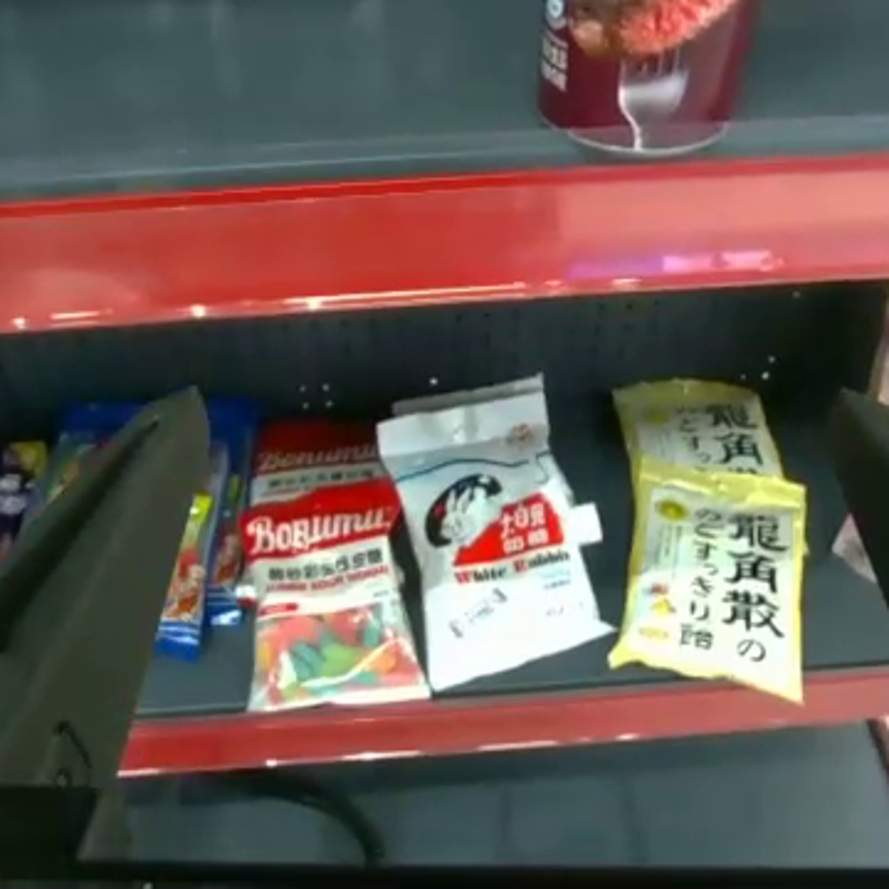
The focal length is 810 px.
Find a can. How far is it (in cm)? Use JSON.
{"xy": [638, 87], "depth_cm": 23.8}
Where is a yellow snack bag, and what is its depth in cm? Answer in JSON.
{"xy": [719, 522], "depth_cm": 63.6}
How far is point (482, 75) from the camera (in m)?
0.286
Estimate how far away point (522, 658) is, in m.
0.575
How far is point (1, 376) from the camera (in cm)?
69.4
